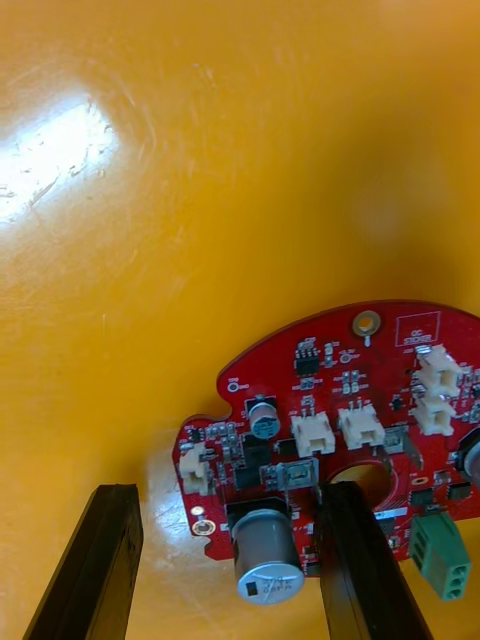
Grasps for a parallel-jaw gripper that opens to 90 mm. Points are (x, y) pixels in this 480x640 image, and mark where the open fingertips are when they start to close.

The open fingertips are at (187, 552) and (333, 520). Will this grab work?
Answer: Yes

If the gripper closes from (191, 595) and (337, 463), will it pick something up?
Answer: Yes

